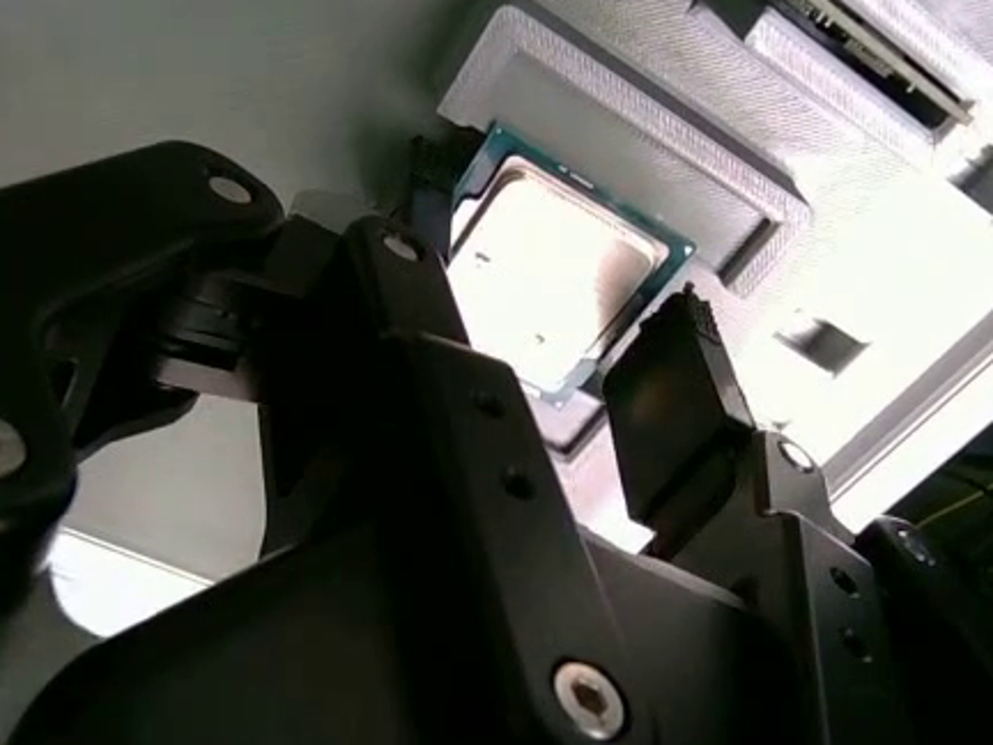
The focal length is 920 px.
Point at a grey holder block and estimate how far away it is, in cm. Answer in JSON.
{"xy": [536, 79], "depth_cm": 12.7}
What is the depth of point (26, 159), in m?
0.143
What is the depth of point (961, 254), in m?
0.165
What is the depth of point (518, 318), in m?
0.148
